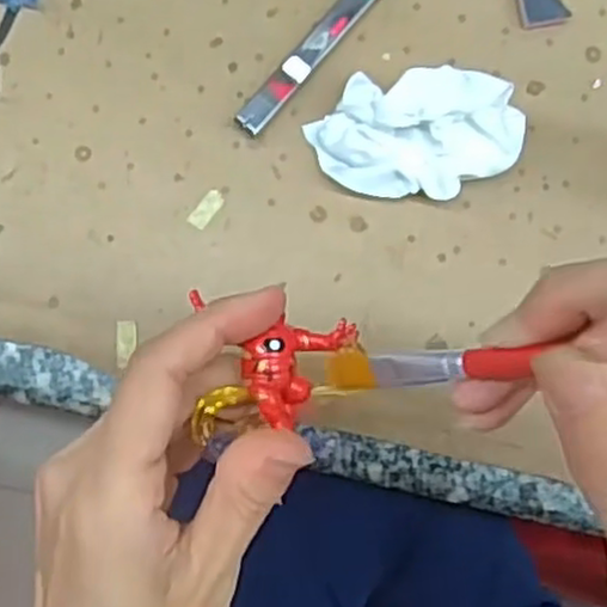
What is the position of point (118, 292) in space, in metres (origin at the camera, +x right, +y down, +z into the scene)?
(-0.076, -0.005, 0.343)

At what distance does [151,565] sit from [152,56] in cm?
22.0

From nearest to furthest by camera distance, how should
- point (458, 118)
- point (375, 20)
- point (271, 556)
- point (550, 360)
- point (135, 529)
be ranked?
point (550, 360), point (135, 529), point (458, 118), point (375, 20), point (271, 556)

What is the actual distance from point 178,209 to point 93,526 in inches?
6.51

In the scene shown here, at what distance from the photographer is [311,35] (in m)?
0.36

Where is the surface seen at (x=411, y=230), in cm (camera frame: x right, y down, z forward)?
(4.5, -3.1, 35.7)

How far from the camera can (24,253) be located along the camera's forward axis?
33.9 centimetres

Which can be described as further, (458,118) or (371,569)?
(371,569)

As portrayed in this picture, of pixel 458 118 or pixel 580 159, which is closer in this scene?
pixel 458 118

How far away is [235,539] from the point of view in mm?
231

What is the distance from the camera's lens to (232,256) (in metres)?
0.35

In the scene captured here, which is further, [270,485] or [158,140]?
[158,140]

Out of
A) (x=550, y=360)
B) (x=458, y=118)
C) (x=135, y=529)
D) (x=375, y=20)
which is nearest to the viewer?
(x=550, y=360)

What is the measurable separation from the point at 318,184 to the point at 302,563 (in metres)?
0.21

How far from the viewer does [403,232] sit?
1.168 ft

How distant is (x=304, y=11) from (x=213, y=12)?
0.127 ft

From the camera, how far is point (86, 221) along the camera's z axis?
343 mm

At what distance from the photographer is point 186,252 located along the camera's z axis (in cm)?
34.7

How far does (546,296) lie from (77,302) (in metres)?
0.21

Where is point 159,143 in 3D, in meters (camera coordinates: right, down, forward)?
(-0.060, -0.066, 0.350)

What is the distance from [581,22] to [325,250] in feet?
0.50

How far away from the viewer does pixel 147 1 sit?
35.7 centimetres

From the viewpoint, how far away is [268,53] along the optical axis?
1.178ft
